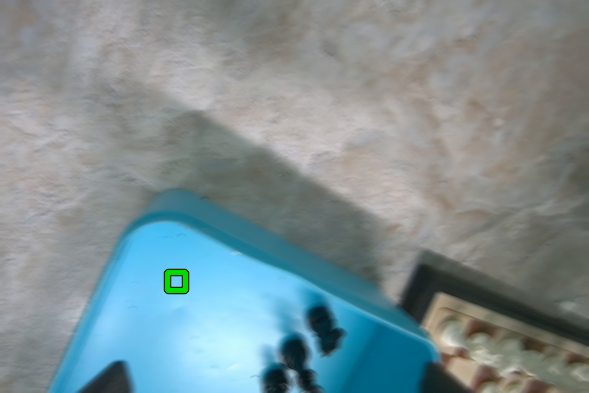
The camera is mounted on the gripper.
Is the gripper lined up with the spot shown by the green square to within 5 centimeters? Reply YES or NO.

NO

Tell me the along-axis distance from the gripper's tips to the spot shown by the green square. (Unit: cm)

8.6 centimeters

